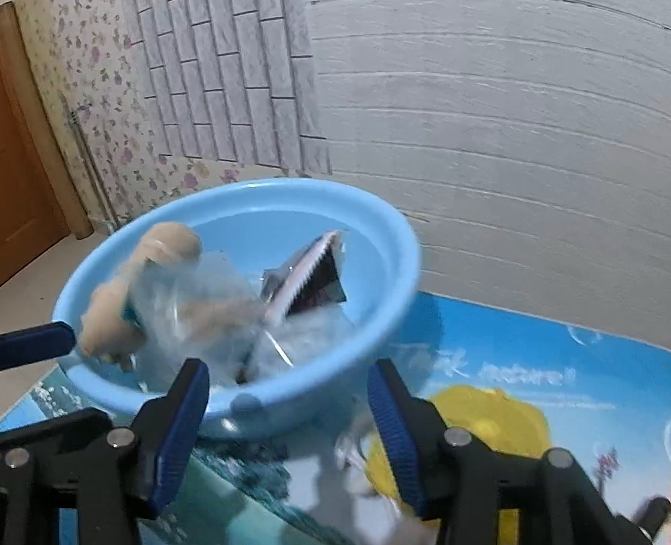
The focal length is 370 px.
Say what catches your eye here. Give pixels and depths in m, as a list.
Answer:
- dark packet (316, 285): 0.199 m

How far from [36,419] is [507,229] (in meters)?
0.81

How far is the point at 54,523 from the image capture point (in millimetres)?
50

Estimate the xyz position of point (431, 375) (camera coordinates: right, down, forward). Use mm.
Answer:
(73, 75, 259)

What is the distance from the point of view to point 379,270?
0.26 meters

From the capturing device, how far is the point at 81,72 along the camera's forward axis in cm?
102.8

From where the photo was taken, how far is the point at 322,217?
317 mm

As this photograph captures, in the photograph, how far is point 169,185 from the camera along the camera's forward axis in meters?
1.18

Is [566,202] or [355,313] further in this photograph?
[566,202]

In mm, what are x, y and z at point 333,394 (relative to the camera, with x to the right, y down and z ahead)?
(0, 76, 221)

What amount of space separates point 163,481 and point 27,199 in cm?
222.7

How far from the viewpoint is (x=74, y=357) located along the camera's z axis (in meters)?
0.16

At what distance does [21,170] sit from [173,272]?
2.07 meters

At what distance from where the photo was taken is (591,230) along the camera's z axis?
0.60 metres

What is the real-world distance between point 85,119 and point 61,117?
28.2 cm

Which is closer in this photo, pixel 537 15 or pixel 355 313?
pixel 355 313

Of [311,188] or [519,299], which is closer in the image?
[311,188]

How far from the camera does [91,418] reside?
0.10 m
